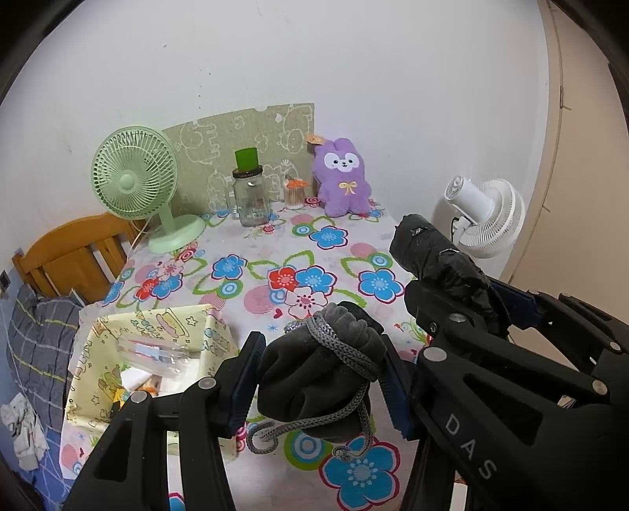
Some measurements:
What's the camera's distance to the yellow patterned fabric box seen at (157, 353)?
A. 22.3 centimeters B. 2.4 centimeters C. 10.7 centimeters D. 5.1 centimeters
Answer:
A
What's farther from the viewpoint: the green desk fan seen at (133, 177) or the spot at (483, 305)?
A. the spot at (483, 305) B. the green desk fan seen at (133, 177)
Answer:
B
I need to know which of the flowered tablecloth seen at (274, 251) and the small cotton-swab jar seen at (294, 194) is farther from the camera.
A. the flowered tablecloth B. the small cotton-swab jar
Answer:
B
